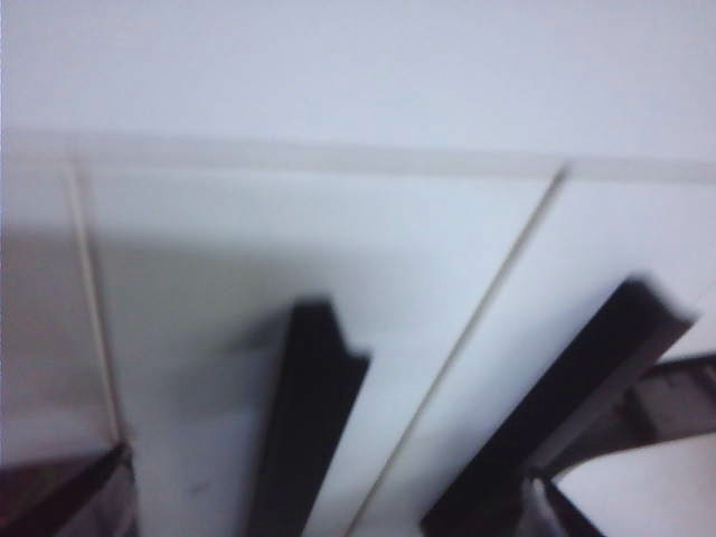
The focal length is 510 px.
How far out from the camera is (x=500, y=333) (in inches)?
4.43

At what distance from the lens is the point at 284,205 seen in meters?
0.071

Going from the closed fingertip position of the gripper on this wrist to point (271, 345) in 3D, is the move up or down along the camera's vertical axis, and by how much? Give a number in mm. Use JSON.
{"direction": "up", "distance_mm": 24}

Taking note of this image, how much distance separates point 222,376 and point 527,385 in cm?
8.1

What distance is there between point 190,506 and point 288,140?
103 millimetres

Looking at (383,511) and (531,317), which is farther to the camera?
(383,511)

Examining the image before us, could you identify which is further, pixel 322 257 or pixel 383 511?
pixel 383 511

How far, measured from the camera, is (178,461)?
0.110 meters

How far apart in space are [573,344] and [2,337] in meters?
0.115

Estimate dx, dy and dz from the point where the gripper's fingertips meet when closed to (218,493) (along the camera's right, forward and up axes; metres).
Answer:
(-0.027, 0.030, -0.017)

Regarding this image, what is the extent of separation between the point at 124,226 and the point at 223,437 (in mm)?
59

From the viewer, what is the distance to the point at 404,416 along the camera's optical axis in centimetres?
12.7

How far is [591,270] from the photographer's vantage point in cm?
10.5

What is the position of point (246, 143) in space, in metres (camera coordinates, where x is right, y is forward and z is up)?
(-0.015, 0.063, 0.016)

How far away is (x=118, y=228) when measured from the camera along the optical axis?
0.066 m

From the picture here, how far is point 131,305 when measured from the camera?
0.247 feet

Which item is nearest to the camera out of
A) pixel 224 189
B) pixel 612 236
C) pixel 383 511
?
pixel 224 189

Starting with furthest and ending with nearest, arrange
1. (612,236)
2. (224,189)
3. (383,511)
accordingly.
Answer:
(383,511) > (612,236) > (224,189)

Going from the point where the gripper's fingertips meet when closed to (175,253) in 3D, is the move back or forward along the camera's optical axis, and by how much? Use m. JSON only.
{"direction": "back", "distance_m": 0.024}

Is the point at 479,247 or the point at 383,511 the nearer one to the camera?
the point at 479,247

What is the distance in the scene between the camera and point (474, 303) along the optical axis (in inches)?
4.00

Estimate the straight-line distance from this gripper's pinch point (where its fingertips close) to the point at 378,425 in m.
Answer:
0.034

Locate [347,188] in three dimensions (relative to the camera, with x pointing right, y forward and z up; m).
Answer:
(-0.003, 0.072, 0.012)

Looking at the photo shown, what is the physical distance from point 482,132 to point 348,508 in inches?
5.23

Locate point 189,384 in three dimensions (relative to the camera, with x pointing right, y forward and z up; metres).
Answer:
(-0.032, 0.092, -0.021)

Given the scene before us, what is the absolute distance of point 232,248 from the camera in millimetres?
74
